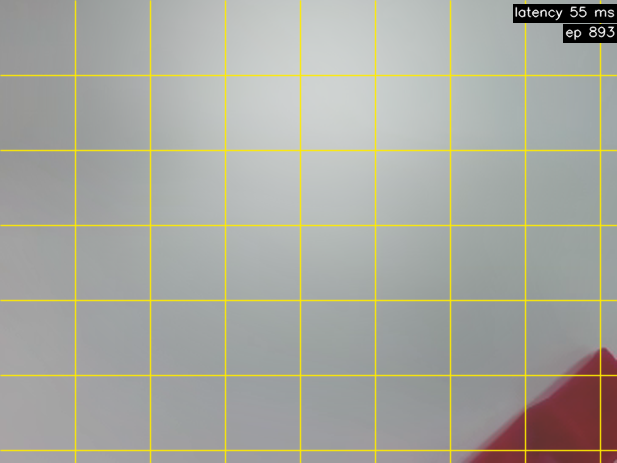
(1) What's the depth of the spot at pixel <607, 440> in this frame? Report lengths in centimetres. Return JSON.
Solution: {"result_cm": 18.5}
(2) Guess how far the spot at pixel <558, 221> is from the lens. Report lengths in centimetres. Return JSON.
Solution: {"result_cm": 19.9}
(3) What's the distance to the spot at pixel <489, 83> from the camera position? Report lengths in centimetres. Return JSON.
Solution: {"result_cm": 20.3}
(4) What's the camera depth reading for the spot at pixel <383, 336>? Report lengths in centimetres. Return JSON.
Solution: {"result_cm": 20.1}
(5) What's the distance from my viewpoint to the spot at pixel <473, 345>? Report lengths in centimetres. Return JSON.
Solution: {"result_cm": 19.9}
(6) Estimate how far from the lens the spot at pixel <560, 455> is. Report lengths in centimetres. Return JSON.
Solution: {"result_cm": 18.7}
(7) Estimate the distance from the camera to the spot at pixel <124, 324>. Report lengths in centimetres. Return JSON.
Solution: {"result_cm": 20.6}
